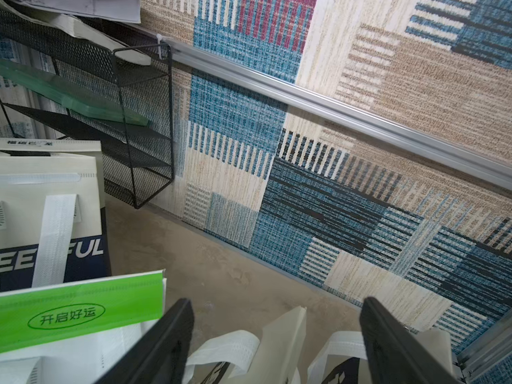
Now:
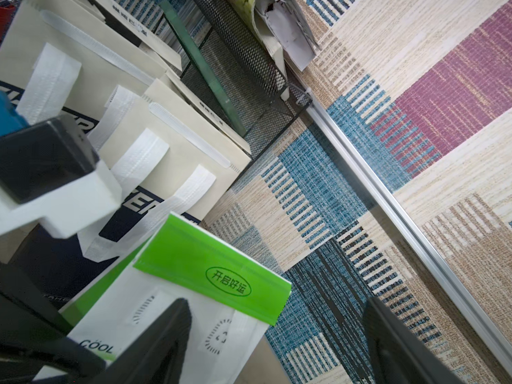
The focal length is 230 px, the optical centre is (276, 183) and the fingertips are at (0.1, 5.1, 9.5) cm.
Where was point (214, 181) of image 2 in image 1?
[76, 198]
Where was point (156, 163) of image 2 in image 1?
out of view
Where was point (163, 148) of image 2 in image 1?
out of view
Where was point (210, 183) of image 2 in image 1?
[72, 203]
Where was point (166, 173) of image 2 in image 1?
[21, 222]
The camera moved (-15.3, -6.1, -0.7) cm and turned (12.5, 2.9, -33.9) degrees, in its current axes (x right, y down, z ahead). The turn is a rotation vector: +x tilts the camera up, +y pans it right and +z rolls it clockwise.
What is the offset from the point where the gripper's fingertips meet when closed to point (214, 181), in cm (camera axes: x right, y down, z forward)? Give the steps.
In image 1: (76, 198)
Lens distortion: small
With the camera's turn undone = (76, 198) rotated by (-12.5, -2.9, 33.9) degrees = (71, 126)
Shift in x = 71 - 214 = -143 px
Pixels from centre = 71 - 276 = -205 px
Depth = (focal length * move right - pixels from centre * move ahead) / shift = (230 * (-15.3) - (-205) * (-0.7)) / (-143) = (-3519 - 143.5) / (-143) = -3662.5 / (-143) = 25.6 cm
Right of the camera = (x - centre x) * depth / focal length = (214 - 276) * 25.6 / 230 = -6.9 cm
Down from the camera = (y - centre y) * depth / focal length = (181 - 183) * 25.6 / 230 = -0.2 cm
From the fingertips = (right, down, depth) - fingertips = (-6.9, -0.2, 25.6) - (0.1, 5.1, 9.5) = (-7.0, -5.3, 16.1) cm
Is that point where the fingertips would close? no
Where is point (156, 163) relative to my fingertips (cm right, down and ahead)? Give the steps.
In image 1: out of view, so can't triangulate
Depth ≈ 21.3 cm
Right of the camera ≈ -11.2 cm
Down from the camera ≈ -1.7 cm
From the fingertips = (right, down, depth) - fingertips = (-11.2, -1.7, 21.3) - (0.1, 5.1, 9.5) = (-11.3, -6.8, 11.8) cm
Is that point where the fingertips would close? no
